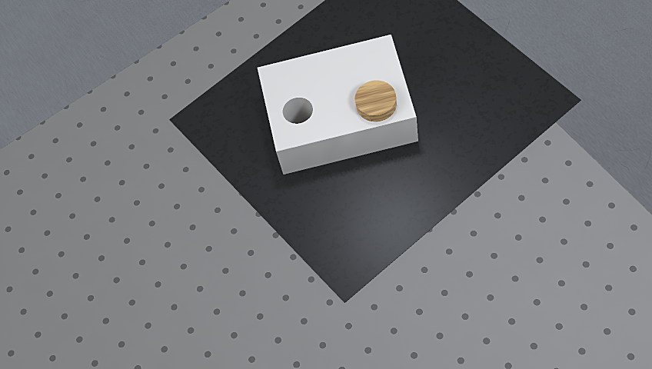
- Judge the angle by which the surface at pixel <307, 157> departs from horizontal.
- 90°
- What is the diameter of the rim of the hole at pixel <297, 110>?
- 33 millimetres
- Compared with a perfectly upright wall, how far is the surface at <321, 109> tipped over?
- 90°
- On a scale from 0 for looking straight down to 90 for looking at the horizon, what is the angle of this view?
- 28°
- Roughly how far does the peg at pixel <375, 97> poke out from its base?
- 13 millimetres
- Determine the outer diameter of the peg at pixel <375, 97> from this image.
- 44 millimetres
